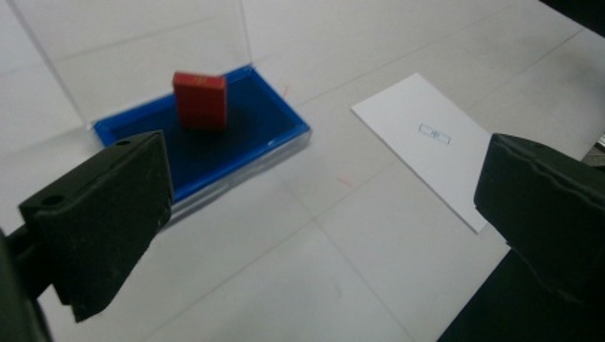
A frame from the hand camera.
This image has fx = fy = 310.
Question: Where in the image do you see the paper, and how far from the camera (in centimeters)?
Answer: (428, 143), 28.1 cm

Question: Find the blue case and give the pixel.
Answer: (286, 123)

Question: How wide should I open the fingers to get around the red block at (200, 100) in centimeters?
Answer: Approx. 3.4 cm

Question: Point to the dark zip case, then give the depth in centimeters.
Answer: Not in view

